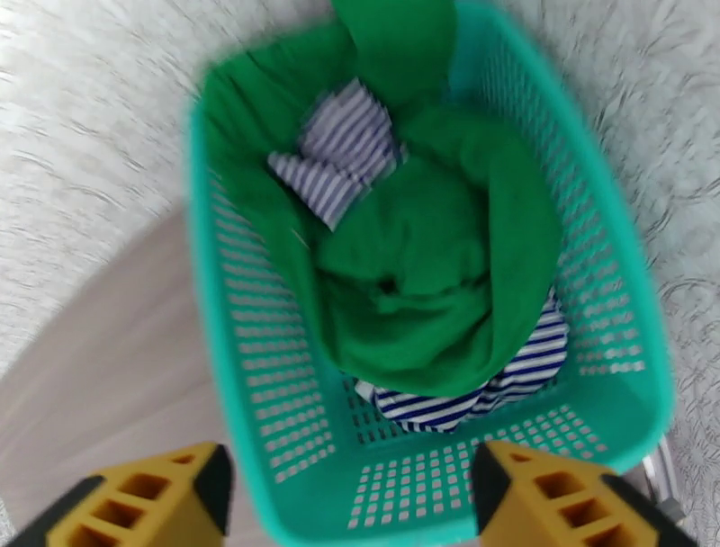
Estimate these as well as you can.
Input: Looking at this photo, what's the depth of the teal basket at (x=261, y=361) in cm? Just the number.
Output: 23.4
Input: camera to the green T-shirt at (x=423, y=269) distance pls
Report lengths in cm. Just the number.
Output: 22.8
Input: What's the camera depth reading for the spot at (x=463, y=381) in cm? Just the number.
Output: 21.7
Input: At what distance from the camera does the spot at (x=290, y=491) appear in cm? Just the number.
Output: 20.4
